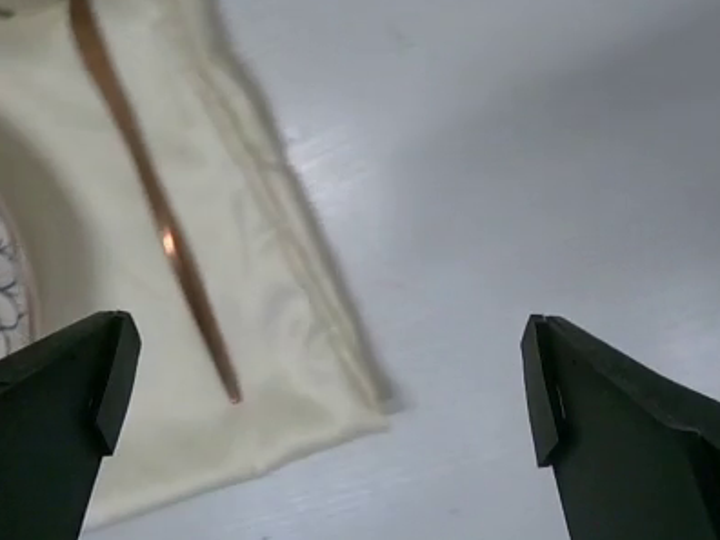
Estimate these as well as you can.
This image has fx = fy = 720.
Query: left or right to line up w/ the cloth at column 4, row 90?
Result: Left
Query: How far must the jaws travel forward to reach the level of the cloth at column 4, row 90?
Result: Approximately 188 mm
